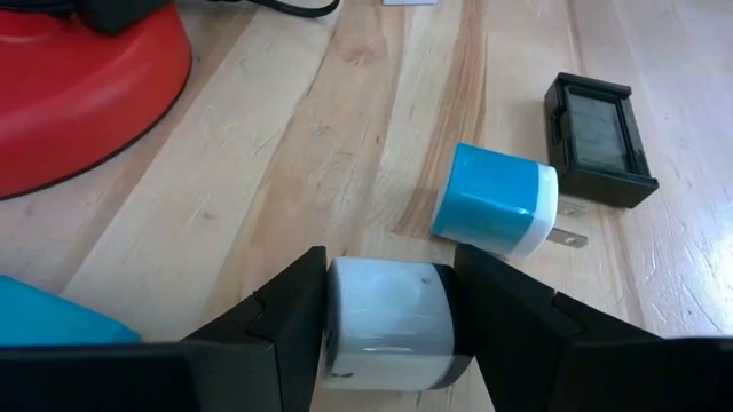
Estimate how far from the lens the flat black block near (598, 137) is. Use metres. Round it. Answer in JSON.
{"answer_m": 0.16}
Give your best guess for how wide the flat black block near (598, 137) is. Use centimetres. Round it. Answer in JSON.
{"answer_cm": 4}
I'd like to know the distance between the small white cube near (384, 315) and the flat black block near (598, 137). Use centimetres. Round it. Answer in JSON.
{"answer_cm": 13}
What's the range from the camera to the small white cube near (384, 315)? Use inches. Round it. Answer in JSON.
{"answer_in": 3}
